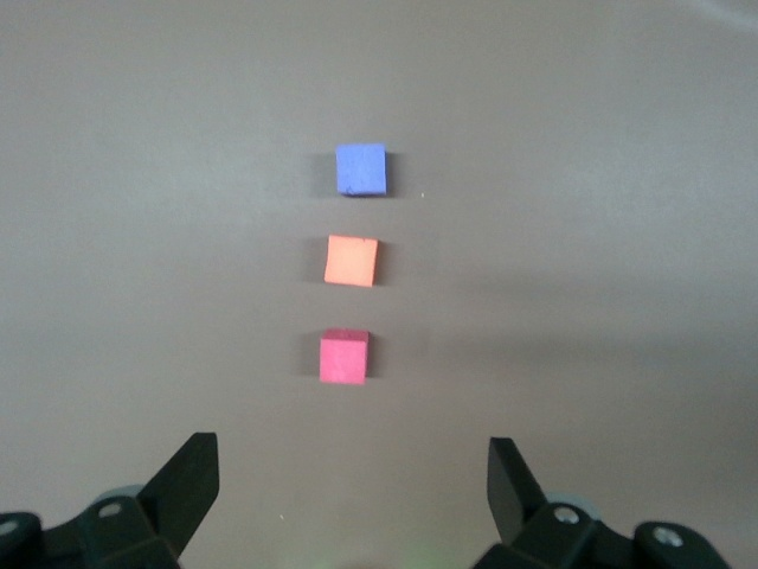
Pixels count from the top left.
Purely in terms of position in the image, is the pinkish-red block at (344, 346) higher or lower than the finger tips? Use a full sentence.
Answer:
In the image, the pinkish-red block at (344, 346) appears higher than the finger tips.
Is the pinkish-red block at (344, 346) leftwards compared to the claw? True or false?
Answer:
True.
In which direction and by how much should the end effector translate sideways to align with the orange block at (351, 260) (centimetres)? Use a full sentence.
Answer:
The side offset from the fingertips to the orange block at (351, 260) works out to 3.1 centimetres to the left.
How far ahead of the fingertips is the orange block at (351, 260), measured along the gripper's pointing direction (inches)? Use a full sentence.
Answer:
Looking down the gripper's axis, the fingertips are behind the orange block at (351, 260) by 17.3 inches.
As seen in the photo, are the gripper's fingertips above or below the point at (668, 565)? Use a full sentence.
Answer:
The gripper's fingertips appear above the point at (668, 565) in the photo.
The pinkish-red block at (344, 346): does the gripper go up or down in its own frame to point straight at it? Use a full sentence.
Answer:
For pointing at the pinkish-red block at (344, 346), the required vertical shift in the tool frame is down.
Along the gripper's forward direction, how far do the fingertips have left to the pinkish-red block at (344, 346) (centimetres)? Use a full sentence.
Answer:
Ignoring sideways offset, the pinkish-red block at (344, 346) is ahead of the fingertips along the tool axis by 44.2 centimetres.
